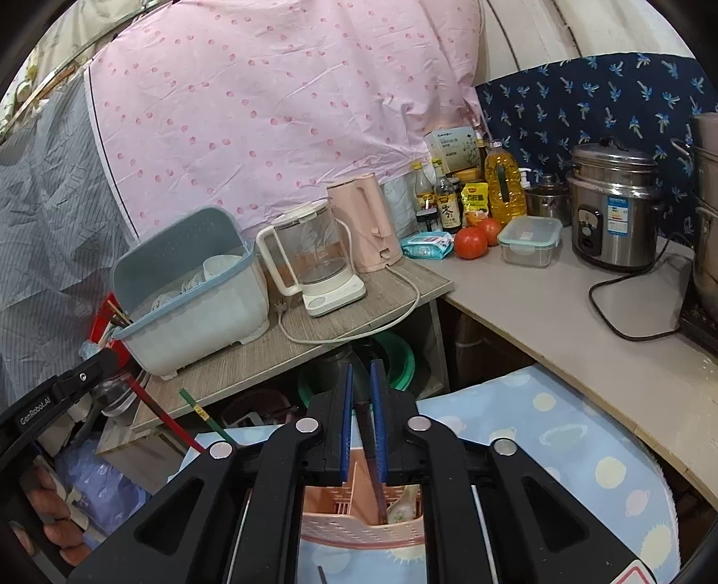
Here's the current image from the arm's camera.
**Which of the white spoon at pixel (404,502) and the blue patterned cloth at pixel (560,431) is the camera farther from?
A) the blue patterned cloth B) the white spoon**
A)

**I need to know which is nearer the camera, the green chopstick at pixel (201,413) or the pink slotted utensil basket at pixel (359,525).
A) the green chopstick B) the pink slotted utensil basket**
B)

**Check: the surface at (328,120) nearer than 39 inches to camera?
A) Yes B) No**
A)

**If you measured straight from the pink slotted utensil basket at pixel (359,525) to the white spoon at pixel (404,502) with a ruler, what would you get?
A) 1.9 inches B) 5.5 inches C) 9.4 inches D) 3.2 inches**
A)

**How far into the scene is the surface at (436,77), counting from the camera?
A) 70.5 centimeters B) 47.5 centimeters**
A)

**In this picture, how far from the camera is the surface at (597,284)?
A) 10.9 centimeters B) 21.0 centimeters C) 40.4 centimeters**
C)

